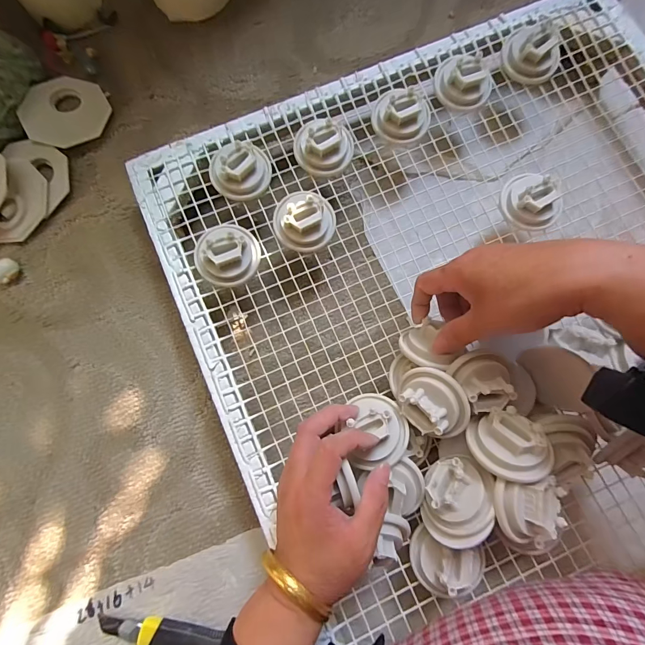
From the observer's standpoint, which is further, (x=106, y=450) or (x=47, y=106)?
(x=47, y=106)

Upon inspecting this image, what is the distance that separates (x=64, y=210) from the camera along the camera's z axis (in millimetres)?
425

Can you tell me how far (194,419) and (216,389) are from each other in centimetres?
8.0

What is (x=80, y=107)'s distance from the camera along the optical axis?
1.446 feet

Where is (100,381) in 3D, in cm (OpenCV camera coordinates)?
(-25.2, 6.7, 39.1)

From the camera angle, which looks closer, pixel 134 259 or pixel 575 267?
pixel 575 267

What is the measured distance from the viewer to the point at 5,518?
370mm

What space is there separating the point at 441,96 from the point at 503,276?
0.894ft

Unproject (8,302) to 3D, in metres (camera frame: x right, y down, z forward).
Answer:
(-0.366, -0.023, 0.403)

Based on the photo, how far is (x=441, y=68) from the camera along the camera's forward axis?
386 millimetres

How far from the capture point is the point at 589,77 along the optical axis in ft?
1.319

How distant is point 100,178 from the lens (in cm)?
43.3

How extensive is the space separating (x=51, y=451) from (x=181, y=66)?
19.71 inches

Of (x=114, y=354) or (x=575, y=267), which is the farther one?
(x=114, y=354)

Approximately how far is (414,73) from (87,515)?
60.6cm

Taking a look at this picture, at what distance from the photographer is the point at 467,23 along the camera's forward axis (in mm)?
483

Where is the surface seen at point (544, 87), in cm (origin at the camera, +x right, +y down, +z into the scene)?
(25.7, -27.2, 40.5)

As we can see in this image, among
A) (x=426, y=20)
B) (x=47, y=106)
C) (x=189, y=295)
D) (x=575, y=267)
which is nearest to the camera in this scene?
(x=575, y=267)

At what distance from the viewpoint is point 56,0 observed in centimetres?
44.3

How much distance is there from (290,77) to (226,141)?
166 millimetres

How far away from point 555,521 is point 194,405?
13.80 inches

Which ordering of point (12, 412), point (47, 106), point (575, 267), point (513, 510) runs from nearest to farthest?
point (575, 267) < point (513, 510) < point (12, 412) < point (47, 106)

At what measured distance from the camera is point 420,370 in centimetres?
30.6
